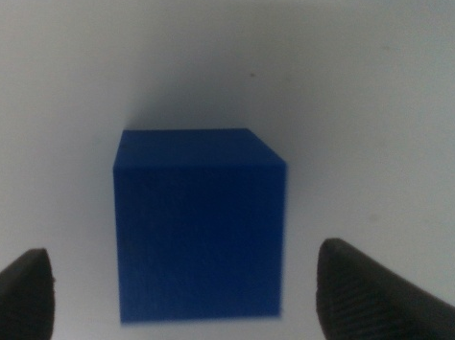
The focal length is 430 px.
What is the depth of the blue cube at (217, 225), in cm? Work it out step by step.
True span: about 4.5 cm
Edge pixels: (116, 227), (283, 225)
Span in pixels = sqrt((283 - 116)^2 + (227 - 225)^2) = 167 px
Depth = focal length * true span / span in pixels = 430 * 4.5 / 167 = 11.6 cm
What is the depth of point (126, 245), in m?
0.115
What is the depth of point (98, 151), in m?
0.162
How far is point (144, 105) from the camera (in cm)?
15.9
